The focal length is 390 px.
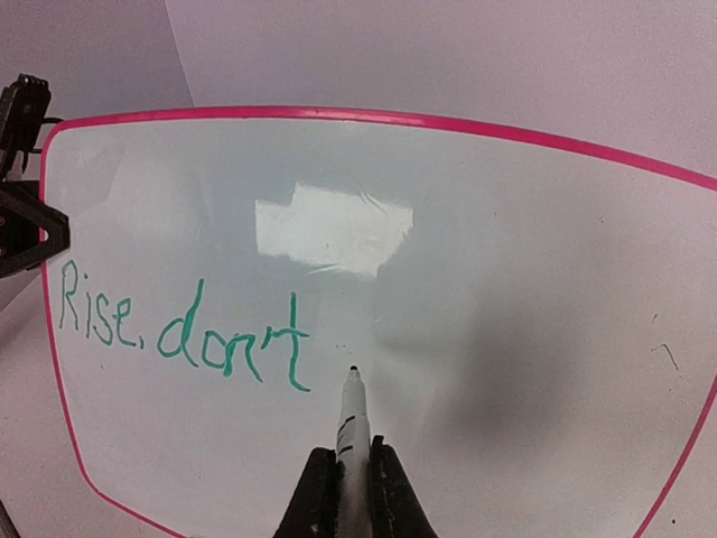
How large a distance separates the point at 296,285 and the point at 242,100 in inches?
27.22

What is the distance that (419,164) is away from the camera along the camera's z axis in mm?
145

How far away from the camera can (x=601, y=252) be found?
0.14 meters

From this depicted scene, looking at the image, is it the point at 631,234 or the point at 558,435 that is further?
the point at 558,435

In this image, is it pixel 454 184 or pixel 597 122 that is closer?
pixel 454 184

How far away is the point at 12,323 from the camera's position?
48.1 centimetres

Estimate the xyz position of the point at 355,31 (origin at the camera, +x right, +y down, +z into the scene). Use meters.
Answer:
(0.009, -0.355, 0.499)

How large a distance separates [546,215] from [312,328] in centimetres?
11.0

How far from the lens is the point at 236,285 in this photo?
173 mm

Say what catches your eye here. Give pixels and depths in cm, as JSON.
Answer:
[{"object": "marker", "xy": [352, 420], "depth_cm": 10.2}]

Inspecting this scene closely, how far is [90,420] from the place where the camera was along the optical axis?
22.5cm

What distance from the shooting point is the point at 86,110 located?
0.59m

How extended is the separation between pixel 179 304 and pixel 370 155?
118 mm

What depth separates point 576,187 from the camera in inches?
5.23

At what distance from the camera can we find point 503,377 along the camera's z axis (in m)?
0.15

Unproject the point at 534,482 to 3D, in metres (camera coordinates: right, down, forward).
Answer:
(0.092, 0.105, 0.158)

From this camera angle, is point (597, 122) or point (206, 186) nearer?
point (206, 186)

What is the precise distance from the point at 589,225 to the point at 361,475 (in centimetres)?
12.6
